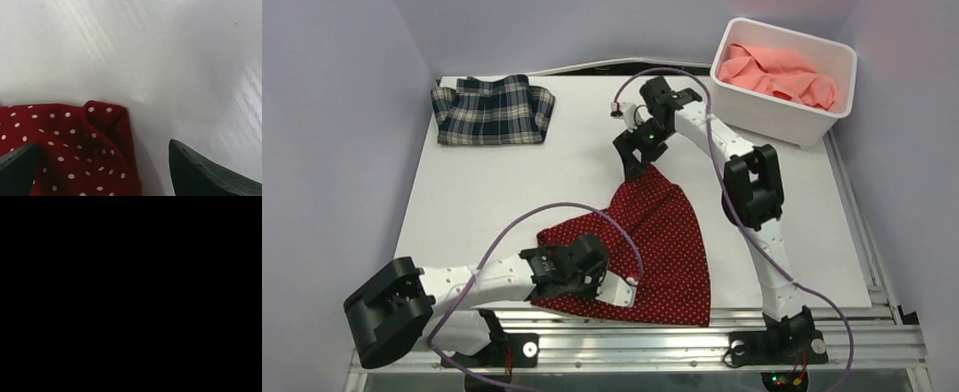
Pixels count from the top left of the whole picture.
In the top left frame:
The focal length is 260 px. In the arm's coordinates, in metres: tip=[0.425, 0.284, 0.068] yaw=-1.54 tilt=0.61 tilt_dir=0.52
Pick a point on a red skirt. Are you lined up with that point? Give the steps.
Red skirt: at (1, 132)
Where the gripper would land if lowered straight down: (112, 134)
Error right in the picture ≈ -0.074 m
Error up in the picture ≈ -0.001 m
Picture right, in the arm's axes = (cos(yaw), sin(yaw)) = (cos(-1.54), sin(-1.54)) = (0.031, -1.000)
Picture up, in the arm's axes = (-sin(yaw), cos(yaw)) = (1.000, 0.031)
Move = error right × picture right + error up × picture up = -0.074 × (0.031, -1.000) + (-0.001) × (1.000, 0.031) = (-0.003, 0.074) m
Target = tip + move = (0.425, 0.284) + (-0.003, 0.074) = (0.422, 0.358) m
Length of the move = √((-0.003)² + 0.074²) = 0.074 m
Lined up (within 0.02 m)? 0.074 ≥ 0.02, so no
